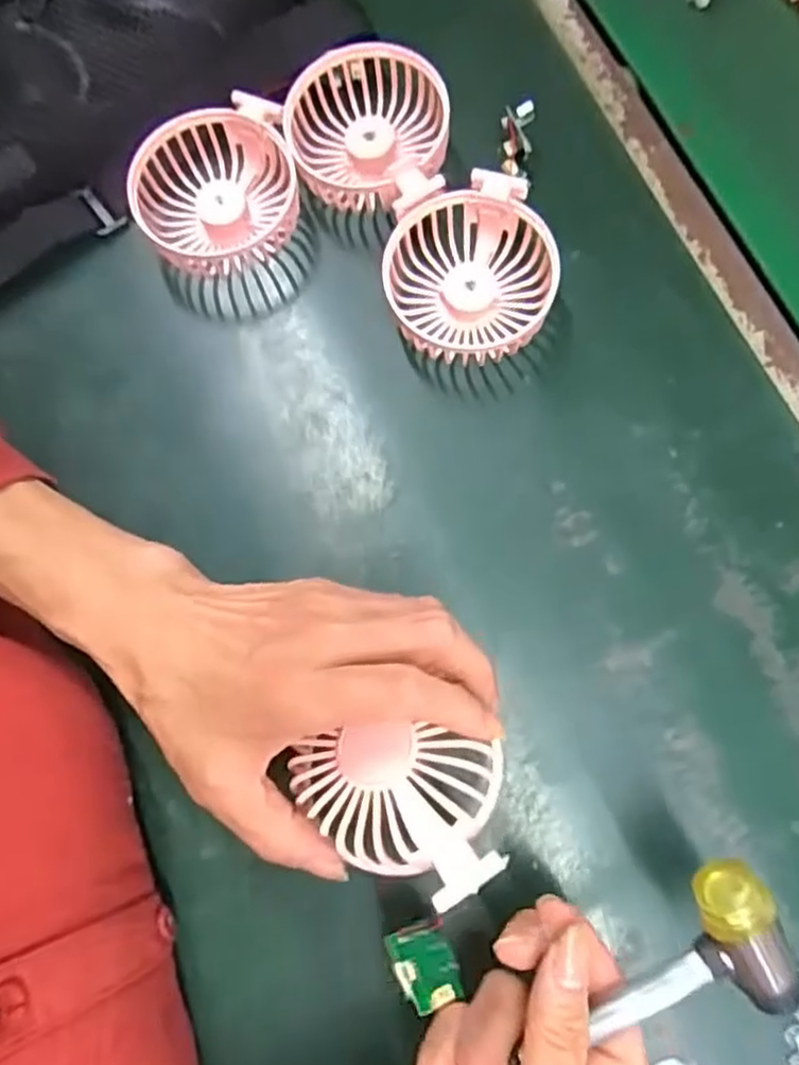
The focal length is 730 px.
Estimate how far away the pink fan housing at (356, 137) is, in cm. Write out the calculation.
Endpoints: (365, 41), (365, 210)
True span ≈ 9.5 cm
Apparent span = 210 - 41 = 169 px
Depth = focal length * true span / apparent span = 730 * 9.5 / 169 = 41.0 cm
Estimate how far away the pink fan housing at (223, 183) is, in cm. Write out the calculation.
Endpoints: (125, 192), (299, 192)
True span ≈ 9.8 cm
Apparent span = 299 - 125 = 174 px
Depth = focal length * true span / apparent span = 730 * 9.8 / 174 = 41.1 cm
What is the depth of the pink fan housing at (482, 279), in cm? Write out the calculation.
Endpoints: (477, 169), (477, 365)
True span ≈ 10.5 cm
Apparent span = 365 - 169 = 196 px
Depth = focal length * true span / apparent span = 730 * 10.5 / 196 = 39.1 cm
